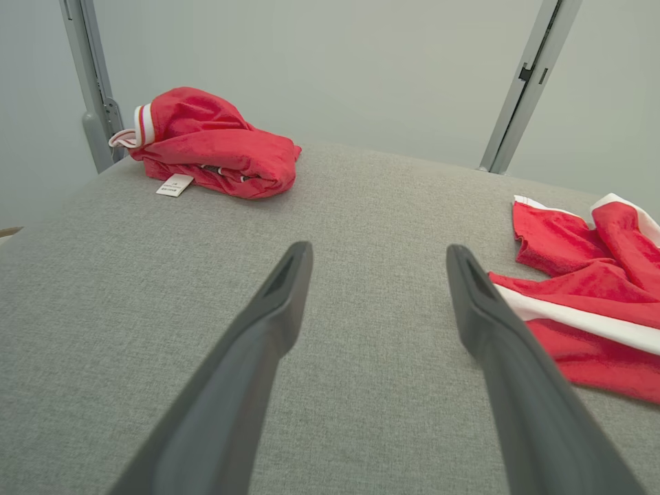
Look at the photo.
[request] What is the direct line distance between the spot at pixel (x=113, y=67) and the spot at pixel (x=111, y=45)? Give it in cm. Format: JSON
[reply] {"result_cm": 4.9}
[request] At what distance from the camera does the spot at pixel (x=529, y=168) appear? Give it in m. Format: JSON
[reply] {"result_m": 0.840}
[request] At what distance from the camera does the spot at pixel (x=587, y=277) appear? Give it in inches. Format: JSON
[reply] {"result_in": 10.3}
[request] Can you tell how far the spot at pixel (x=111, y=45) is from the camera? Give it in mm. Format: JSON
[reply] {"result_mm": 819}
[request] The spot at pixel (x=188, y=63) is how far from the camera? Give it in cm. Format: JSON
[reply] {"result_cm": 82.0}
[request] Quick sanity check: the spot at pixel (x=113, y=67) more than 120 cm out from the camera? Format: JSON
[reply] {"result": false}
